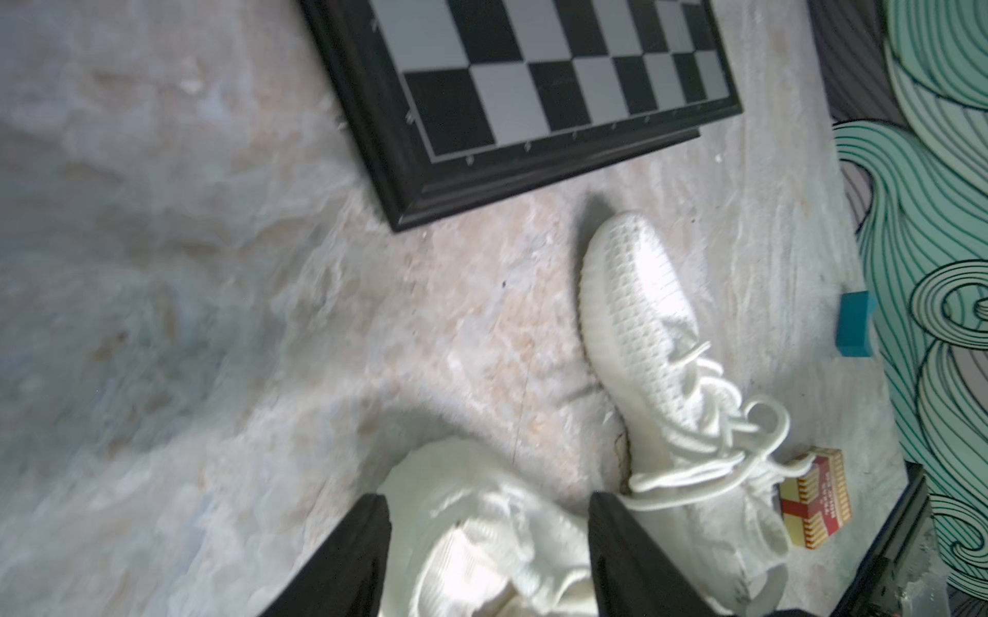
If the camera turned away from the shoe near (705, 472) by mistake, from which edge of the view would the shoe leave, left or right? right
To bring the shoe within the gripper's grasp, should the gripper travel toward the camera image's right side? yes
